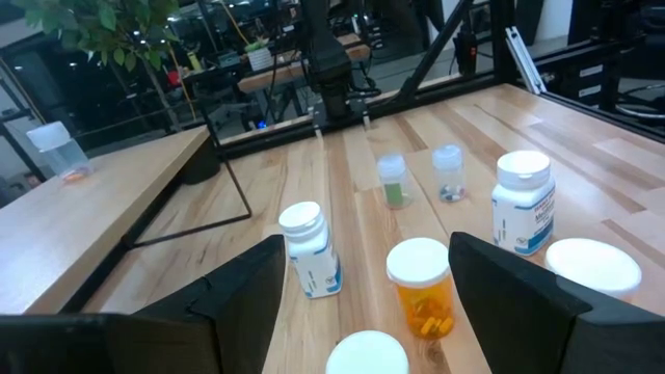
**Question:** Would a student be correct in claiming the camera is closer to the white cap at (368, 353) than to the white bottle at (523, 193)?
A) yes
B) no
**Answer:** A) yes

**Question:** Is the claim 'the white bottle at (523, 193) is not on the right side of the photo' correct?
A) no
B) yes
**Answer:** A) no

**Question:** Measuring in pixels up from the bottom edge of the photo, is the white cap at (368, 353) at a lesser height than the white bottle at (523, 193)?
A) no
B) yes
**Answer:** B) yes

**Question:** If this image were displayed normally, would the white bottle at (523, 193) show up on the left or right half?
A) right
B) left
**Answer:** A) right

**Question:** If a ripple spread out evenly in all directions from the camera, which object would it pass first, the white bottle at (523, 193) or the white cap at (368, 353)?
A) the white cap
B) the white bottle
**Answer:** A) the white cap

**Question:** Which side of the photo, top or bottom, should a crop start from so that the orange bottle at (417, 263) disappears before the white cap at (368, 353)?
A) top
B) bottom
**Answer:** A) top

